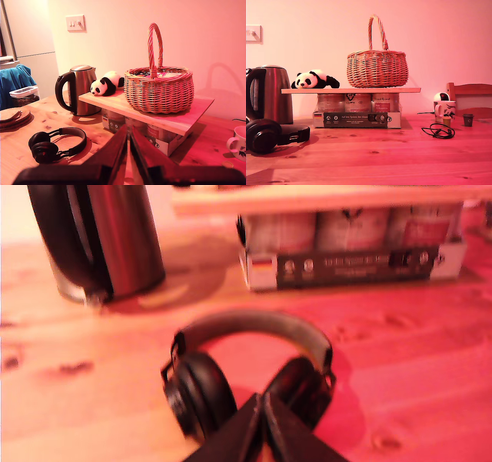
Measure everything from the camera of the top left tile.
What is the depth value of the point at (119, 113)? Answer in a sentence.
In camera coordinates, the point at (119, 113) has a depth of 0.661 m.
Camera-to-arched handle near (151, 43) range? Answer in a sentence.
By my estimate, the arched handle near (151, 43) is 0.490 m from the camera.
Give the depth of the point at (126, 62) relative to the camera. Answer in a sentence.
The point at (126, 62) lies at roughly 0.991 m from the camera.
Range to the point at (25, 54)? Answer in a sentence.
The distance from the camera to the point at (25, 54) comes out to 2.373 m.
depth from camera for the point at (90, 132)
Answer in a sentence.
In this image, the depth of the point at (90, 132) is roughly 0.717 m.
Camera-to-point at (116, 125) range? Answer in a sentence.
The photo places the point at (116, 125) at a depth of 0.685 m.
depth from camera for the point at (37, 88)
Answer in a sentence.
The z-distance from the camera to the point at (37, 88) is 1.185 m.
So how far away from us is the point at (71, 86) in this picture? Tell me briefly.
The scene depth at the point at (71, 86) is 0.810 m.
